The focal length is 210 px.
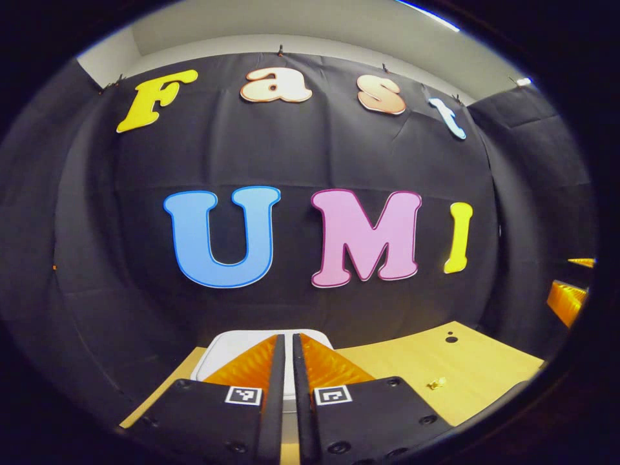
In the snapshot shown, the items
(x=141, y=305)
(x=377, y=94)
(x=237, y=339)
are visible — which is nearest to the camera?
(x=237, y=339)

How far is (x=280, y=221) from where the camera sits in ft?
1.795

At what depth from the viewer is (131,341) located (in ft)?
1.472

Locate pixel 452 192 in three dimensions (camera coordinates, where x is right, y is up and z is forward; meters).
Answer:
(0.543, 0.175, 0.634)

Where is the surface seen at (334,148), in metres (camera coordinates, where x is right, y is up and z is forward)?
(0.075, 0.275, 0.554)

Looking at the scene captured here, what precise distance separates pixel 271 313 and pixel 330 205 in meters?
0.404

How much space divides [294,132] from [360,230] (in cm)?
37.4

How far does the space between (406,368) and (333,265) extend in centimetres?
48.9

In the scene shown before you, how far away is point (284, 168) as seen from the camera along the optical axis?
533mm

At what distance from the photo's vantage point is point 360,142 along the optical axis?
56.7cm

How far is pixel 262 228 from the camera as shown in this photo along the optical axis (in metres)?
0.533

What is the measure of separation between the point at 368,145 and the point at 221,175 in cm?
44.4

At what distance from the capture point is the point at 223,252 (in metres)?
0.522

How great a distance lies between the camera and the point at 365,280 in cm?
61.3

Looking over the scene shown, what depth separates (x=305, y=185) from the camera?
1.799ft

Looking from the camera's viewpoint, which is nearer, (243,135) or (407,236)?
(243,135)

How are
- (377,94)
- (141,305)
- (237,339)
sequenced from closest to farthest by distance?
(237,339)
(141,305)
(377,94)

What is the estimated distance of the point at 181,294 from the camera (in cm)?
51.9

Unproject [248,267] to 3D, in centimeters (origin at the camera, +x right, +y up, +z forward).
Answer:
(-16.7, -10.7, 53.7)

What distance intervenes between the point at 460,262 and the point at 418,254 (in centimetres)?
26.4

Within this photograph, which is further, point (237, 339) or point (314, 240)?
point (314, 240)

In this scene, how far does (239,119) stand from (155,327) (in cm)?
84.5

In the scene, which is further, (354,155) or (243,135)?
(354,155)
